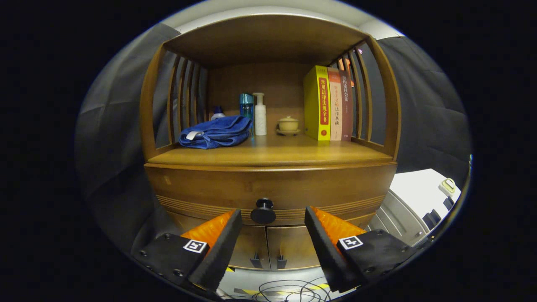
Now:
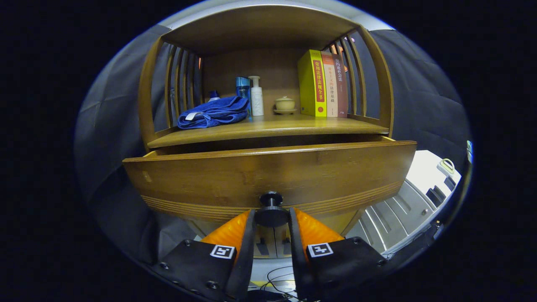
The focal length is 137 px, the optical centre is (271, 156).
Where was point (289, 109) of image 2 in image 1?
[292, 130]
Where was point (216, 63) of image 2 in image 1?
[221, 77]
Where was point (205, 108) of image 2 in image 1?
[206, 128]
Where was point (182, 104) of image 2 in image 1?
[184, 119]
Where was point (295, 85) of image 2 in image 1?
[299, 103]
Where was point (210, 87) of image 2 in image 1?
[214, 101]
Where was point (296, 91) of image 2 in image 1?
[300, 110]
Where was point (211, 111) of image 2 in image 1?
[211, 132]
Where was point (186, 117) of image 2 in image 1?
[187, 136]
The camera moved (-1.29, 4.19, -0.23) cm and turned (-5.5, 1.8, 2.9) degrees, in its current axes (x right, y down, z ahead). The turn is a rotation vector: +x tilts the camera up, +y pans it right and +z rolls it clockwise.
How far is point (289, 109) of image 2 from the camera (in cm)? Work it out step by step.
Match in image 1: (292, 130)
Lens distortion: too large to triangulate
Depth by eye ~ 52.2 cm
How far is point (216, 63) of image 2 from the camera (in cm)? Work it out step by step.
Match in image 1: (221, 77)
Lens distortion: too large to triangulate
Depth by eye ~ 47.4 cm
